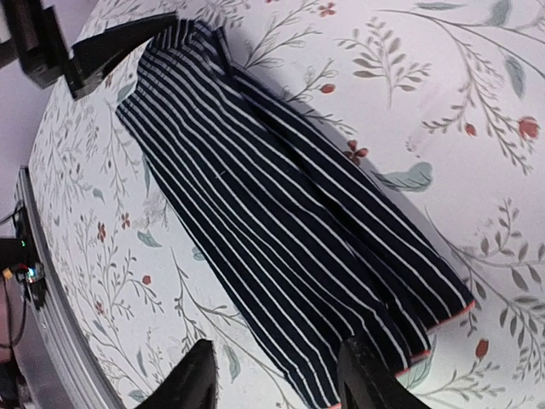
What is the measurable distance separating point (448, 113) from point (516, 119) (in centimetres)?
3.5

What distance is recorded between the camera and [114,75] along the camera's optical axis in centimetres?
25.7

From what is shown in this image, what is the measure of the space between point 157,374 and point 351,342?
183 millimetres

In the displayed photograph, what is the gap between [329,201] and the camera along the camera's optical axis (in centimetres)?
13.0

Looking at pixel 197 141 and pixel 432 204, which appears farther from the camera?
pixel 197 141

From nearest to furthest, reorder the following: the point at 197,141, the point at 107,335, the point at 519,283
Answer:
the point at 519,283 → the point at 197,141 → the point at 107,335

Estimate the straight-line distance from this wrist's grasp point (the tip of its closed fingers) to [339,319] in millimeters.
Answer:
40

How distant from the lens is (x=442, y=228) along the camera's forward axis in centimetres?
11.2

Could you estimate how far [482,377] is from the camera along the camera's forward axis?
0.09 m

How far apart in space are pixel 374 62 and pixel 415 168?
5.9 centimetres

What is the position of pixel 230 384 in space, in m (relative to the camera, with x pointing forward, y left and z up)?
(0.159, 0.028, -0.116)

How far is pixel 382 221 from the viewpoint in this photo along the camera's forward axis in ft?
0.39

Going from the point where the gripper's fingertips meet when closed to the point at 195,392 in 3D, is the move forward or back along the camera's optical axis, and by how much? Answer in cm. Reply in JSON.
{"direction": "back", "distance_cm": 2.0}

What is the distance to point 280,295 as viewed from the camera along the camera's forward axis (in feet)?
0.45

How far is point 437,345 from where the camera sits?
107 millimetres

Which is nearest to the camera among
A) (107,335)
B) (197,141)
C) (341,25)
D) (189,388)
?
(189,388)

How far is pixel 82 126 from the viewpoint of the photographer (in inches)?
11.22

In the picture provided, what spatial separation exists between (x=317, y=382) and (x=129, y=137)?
0.23 meters

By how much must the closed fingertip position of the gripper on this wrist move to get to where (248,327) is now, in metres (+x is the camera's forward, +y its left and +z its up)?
(0.062, 0.016, -0.019)

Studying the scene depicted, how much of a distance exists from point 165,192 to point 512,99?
0.686ft

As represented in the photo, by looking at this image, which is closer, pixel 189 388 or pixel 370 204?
pixel 189 388

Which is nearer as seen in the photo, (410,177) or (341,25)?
(410,177)

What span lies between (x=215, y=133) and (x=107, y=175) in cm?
14.1

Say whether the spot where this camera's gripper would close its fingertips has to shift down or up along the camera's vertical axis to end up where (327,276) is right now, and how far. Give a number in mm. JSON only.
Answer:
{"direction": "up", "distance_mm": 19}

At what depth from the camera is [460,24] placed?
0.357 ft

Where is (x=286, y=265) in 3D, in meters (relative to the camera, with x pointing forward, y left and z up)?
(0.137, -0.006, -0.030)

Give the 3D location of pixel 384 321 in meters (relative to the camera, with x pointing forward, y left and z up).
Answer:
(0.109, -0.046, -0.050)
